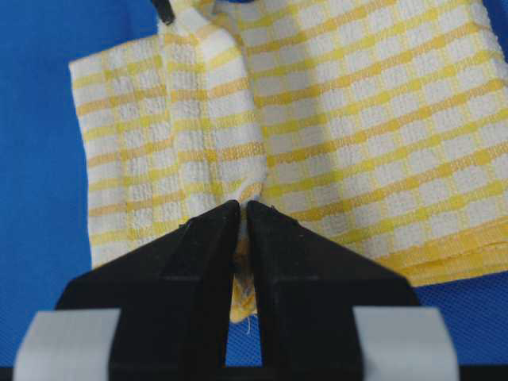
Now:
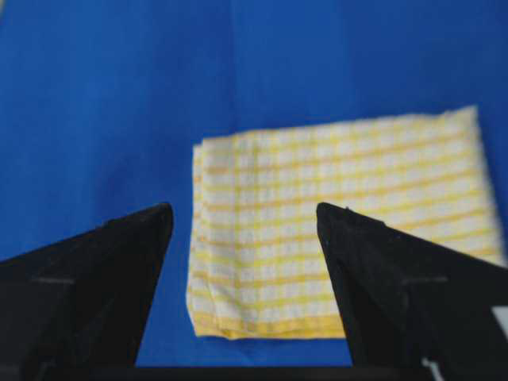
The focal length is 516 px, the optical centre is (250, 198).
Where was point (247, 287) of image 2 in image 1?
hidden
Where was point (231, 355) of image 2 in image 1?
hidden
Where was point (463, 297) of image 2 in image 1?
on the gripper
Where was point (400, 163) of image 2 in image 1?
[358, 37]
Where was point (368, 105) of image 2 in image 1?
out of view
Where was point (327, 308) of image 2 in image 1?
hidden
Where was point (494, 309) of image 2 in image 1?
on the gripper
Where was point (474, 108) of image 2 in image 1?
out of view
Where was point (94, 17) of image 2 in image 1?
out of view
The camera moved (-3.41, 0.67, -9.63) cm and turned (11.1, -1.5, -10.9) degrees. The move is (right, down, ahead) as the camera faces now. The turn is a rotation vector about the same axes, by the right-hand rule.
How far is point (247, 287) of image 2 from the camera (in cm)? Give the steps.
Same point in image 1: hidden, so can't triangulate
Depth by eye: about 30.8 cm
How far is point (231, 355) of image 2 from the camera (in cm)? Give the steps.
Same point in image 1: hidden, so can't triangulate
Depth by eye: about 30.3 cm
